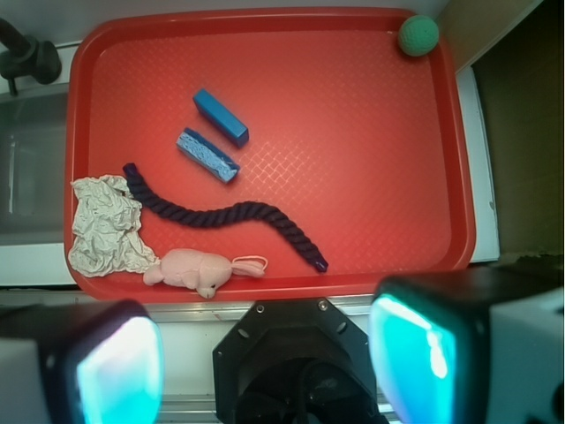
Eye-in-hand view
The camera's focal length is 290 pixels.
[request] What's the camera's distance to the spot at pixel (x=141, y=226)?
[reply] 28.9 centimeters
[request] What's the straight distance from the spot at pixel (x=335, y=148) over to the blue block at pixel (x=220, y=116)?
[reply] 12.1 centimeters
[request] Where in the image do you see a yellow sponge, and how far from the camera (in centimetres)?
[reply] yellow sponge not found
